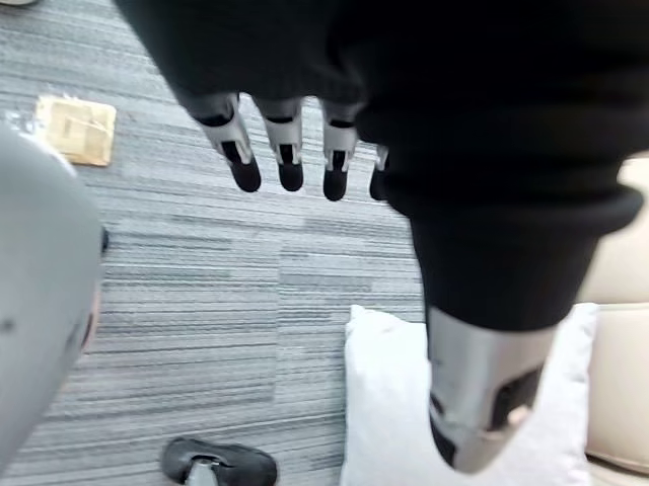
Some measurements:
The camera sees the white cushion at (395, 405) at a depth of 0.433 m.
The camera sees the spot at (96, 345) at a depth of 0.449 m.
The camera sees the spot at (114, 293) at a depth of 0.466 m.
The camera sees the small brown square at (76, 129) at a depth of 0.482 m.
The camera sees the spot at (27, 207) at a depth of 0.117 m.
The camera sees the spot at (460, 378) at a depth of 0.066 m.
